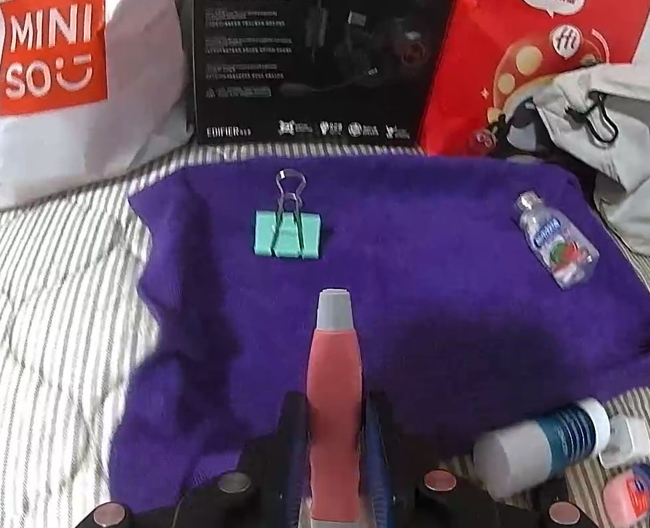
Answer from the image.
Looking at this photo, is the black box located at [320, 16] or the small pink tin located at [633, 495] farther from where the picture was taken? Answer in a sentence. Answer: Of the pair the black box located at [320, 16] and the small pink tin located at [633, 495], the one farther out is the black box.
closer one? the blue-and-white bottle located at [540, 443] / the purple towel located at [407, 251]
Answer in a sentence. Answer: Out of the blue-and-white bottle located at [540, 443] and the purple towel located at [407, 251], closest to the camera is the blue-and-white bottle.
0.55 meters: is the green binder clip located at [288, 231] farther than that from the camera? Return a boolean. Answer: false
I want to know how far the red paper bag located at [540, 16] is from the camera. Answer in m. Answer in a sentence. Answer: The red paper bag located at [540, 16] appears at a camera distance of 0.270 meters.
